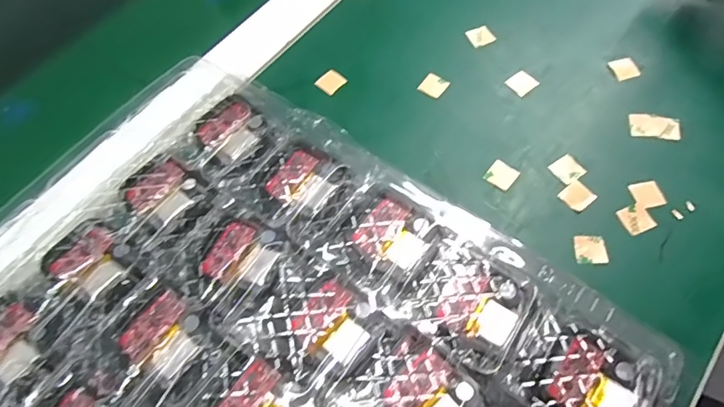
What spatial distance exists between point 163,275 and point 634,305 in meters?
0.226

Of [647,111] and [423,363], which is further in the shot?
[647,111]

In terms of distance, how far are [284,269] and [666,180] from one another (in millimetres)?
215

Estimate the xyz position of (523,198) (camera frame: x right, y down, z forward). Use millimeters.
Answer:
(91, -3, 258)

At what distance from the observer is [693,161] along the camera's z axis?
26.2cm

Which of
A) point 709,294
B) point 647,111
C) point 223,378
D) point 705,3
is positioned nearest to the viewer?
point 223,378

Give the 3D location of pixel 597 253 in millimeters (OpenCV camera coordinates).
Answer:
(123, 26, 241)

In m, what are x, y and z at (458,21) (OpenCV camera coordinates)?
(0.067, -0.128, 0.321)

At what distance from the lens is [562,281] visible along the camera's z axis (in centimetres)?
21.1

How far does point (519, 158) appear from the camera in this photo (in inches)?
10.57

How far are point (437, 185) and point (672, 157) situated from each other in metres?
0.136

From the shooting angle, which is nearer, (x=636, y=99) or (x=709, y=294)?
(x=709, y=294)

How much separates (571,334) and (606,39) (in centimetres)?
20.9

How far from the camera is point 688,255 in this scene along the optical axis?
23.8cm

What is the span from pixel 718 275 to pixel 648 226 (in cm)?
3.9

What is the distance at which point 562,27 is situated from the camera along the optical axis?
31.5 centimetres

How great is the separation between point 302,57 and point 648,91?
22.2 centimetres

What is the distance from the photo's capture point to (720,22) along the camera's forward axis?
12.29 inches

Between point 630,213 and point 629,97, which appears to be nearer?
point 630,213

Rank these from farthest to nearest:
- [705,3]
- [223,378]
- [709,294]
[705,3] → [709,294] → [223,378]

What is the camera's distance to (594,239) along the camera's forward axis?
24.4 cm

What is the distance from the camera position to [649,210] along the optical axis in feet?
0.819

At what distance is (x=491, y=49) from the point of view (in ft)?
1.008
